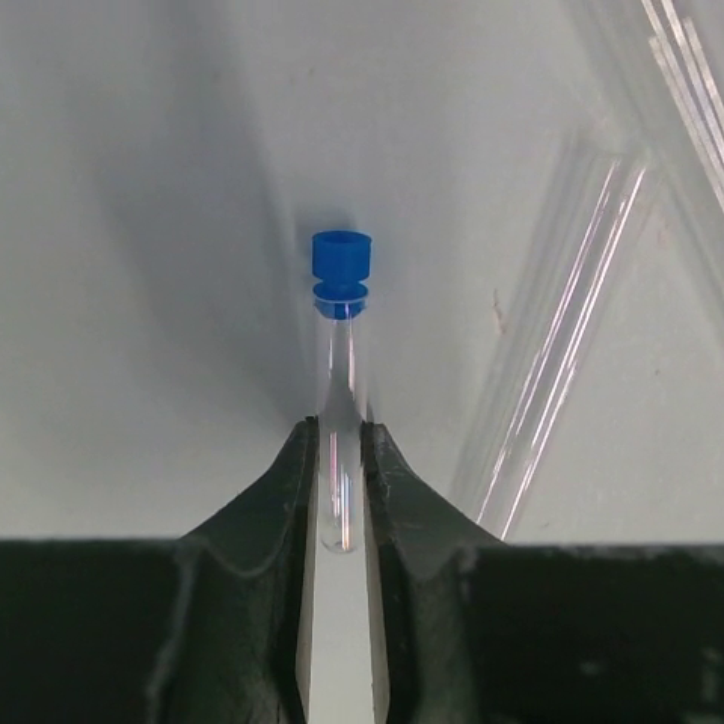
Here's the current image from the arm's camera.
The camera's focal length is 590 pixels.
Question: Does the blue-capped tube fit in 1 inch of space side to side?
Answer: yes

Question: How far is the blue-capped tube from me, looking through this camera? Give it in inches. Tell me briefly.
Answer: The blue-capped tube has a depth from the camera of 4.9 inches.

